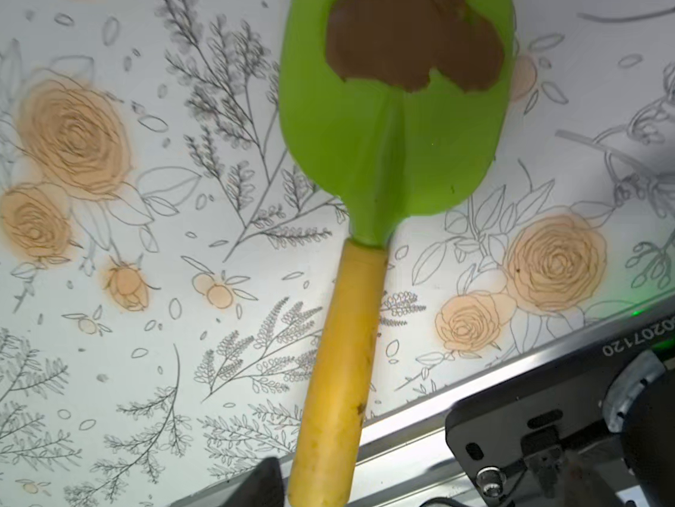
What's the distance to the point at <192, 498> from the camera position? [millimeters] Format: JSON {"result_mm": 232}
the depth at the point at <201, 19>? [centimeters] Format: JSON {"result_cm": 13.7}
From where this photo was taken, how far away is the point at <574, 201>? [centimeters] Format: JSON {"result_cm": 12.8}
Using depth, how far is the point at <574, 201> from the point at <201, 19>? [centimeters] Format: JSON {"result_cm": 13.5}
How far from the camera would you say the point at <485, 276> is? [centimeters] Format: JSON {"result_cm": 14.6}
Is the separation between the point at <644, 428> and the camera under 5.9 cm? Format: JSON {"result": false}
